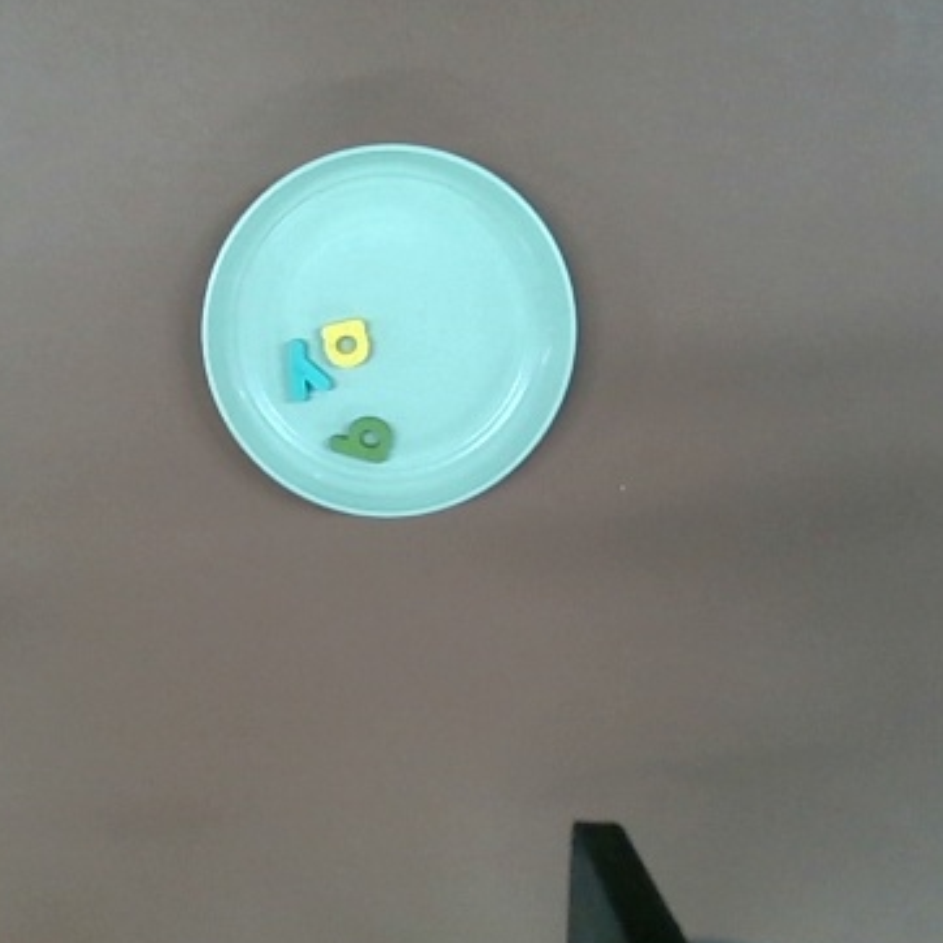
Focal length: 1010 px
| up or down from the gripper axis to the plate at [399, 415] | Up |
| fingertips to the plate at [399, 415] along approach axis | 41.2 cm |
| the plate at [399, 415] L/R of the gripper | Right |
